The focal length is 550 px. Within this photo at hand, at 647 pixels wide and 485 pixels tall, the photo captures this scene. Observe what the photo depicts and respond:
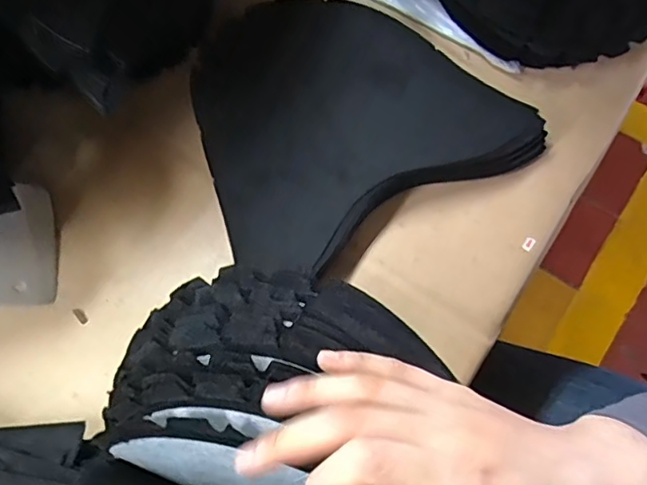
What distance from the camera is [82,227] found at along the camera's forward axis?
1.496 feet

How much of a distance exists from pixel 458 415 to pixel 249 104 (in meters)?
0.294

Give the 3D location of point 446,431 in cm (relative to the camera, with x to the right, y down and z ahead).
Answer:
(5.1, 7.8, 22.6)

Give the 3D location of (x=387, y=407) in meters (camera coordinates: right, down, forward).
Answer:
(0.027, 0.070, 0.232)

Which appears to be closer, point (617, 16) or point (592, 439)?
point (592, 439)

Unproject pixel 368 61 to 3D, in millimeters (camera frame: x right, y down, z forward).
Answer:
(36, -145, 444)

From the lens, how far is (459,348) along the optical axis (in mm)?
406

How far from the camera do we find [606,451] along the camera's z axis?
246 millimetres

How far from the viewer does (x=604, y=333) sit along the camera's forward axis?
116.6cm

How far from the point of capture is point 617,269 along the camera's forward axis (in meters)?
1.186

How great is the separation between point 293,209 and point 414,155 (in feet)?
0.336

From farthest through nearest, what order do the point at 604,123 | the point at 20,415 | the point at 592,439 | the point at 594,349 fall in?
the point at 594,349, the point at 604,123, the point at 20,415, the point at 592,439

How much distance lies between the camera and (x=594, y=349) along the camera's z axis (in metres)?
1.162

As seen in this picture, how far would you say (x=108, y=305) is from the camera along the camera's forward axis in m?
0.433

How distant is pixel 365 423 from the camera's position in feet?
0.723

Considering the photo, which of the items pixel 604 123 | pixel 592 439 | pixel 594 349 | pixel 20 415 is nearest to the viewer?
pixel 592 439

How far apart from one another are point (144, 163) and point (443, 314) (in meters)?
0.280

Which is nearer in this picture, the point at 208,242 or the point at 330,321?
the point at 330,321

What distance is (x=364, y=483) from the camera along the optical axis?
7.83 inches

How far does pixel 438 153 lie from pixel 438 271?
0.092 meters

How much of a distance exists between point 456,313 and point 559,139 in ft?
0.559

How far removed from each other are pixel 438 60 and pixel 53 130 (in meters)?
0.340
